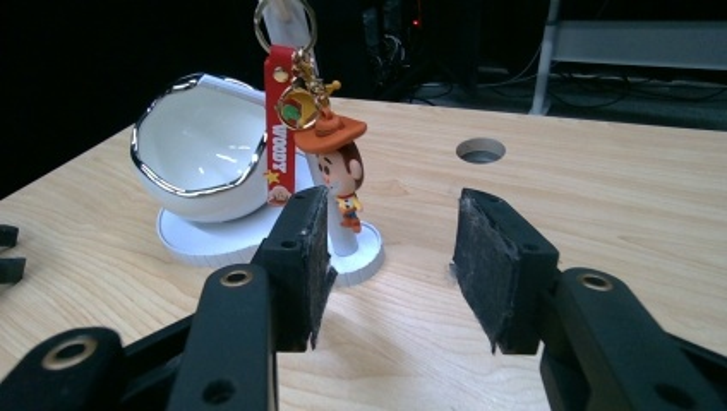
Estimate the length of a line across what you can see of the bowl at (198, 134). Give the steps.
Actual span ≈ 12.8 cm
Opposite edges: (198, 74), (198, 221)
Span in pixels = 221 - 74 = 147 px
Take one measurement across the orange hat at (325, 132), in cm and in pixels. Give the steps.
Actual span ≈ 2.9 cm
Opposite edges: (301, 149), (347, 118)
Span in pixels = √((347 - 301)² + (149 - 118)²) = 55 px
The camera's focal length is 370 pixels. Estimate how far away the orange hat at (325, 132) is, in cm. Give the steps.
Depth = focal length × actual span / span in pixels = 370 × 2.9 / 55 = 19.5 cm
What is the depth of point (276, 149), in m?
0.22
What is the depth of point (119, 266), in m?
0.35
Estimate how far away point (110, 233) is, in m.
0.39
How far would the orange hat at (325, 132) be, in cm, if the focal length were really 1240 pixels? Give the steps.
Depth = focal length × actual span / span in pixels = 1240 × 2.9 / 55 = 65.4 cm
